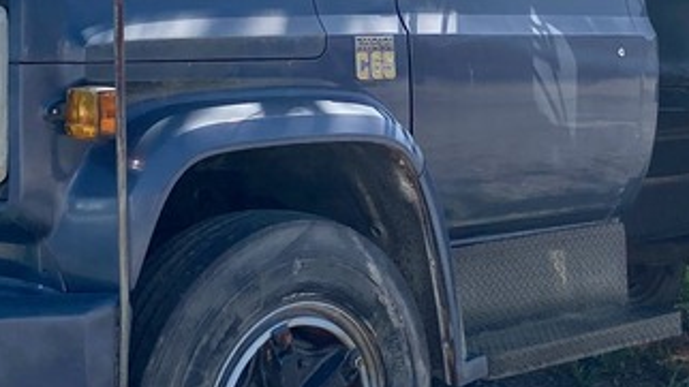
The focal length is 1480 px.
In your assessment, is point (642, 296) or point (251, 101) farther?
point (642, 296)

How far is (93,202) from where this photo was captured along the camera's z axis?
3.47 meters

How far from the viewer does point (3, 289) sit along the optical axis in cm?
354

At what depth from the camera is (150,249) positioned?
390 centimetres

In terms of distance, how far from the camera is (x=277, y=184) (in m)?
4.30

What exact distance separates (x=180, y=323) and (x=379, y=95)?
0.98 m

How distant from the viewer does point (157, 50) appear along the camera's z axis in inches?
144

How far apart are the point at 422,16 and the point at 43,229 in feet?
4.69

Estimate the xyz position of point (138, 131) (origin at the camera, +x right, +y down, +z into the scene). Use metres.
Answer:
(-0.50, -0.15, 3.59)

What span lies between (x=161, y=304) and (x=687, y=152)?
9.45 ft

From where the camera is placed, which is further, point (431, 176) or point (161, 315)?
point (431, 176)

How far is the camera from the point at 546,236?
4.88 meters

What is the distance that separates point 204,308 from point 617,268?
1.96 m

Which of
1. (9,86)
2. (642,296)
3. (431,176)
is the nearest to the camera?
(9,86)

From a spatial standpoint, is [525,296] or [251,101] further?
[525,296]

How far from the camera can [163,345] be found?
360 centimetres

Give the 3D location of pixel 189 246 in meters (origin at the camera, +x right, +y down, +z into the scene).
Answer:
(-0.39, 0.14, 3.78)

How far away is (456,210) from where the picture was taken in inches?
180

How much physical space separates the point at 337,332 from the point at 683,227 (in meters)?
2.25

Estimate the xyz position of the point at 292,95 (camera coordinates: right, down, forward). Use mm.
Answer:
(-139, -261, 3914)

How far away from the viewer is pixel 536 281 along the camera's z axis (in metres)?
4.83

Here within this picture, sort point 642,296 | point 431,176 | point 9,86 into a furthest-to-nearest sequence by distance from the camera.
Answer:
point 642,296 > point 431,176 > point 9,86

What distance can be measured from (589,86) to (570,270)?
620 mm
